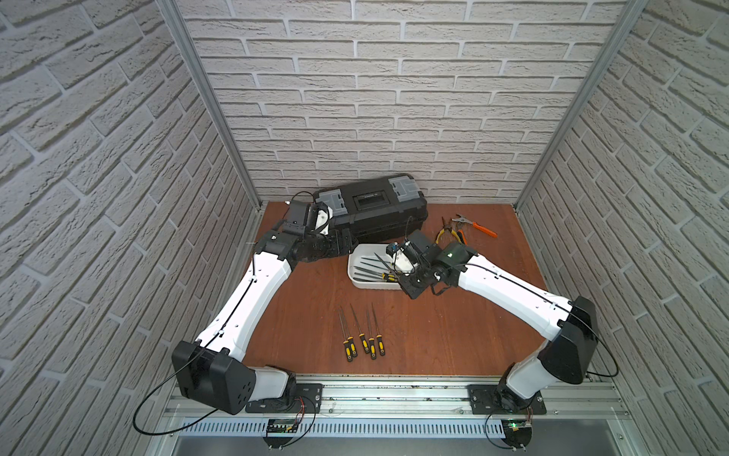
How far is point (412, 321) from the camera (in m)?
0.898
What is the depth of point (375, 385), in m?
0.789
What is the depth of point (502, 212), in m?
1.217
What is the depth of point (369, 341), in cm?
85.0
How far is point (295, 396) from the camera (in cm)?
70.2
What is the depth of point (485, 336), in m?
0.867
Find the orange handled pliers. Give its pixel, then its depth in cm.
(459, 220), 116.1 cm
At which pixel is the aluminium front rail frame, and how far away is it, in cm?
(442, 398), 77.1 cm
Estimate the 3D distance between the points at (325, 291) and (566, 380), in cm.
70.6
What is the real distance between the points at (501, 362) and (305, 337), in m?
0.602
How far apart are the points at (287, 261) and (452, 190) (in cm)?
89.2
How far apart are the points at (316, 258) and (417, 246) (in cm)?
24.3
